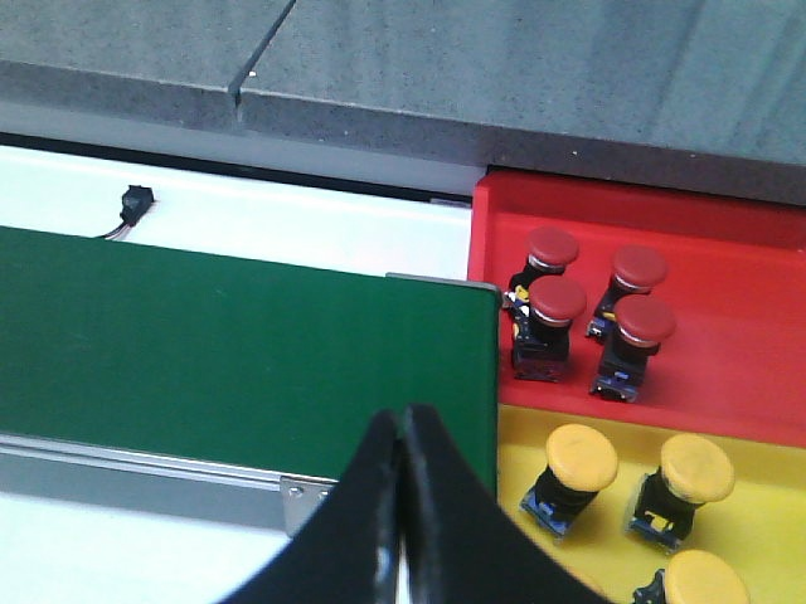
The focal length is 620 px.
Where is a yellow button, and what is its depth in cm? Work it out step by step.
Location: (583, 459)
Endpoints: (548, 458), (616, 458)
Apparent size = 616 - 548 = 68 px
Real size: about 3.6 cm
Depth = focal length * real size / apparent size = 620 * 3.6 / 68 = 32.8 cm
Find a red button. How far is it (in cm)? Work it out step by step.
Location: (556, 296)
Endpoints: (529, 298), (584, 298)
Apparent size = 584 - 529 = 55 px
Real size: about 3.6 cm
Depth = focal length * real size / apparent size = 620 * 3.6 / 55 = 40.6 cm
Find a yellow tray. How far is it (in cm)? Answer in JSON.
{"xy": [753, 529], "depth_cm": 38.1}
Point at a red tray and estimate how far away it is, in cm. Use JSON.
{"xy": [728, 374], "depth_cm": 46.1}
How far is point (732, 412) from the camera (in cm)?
43.7
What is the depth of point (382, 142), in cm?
54.1
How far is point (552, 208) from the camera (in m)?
0.570
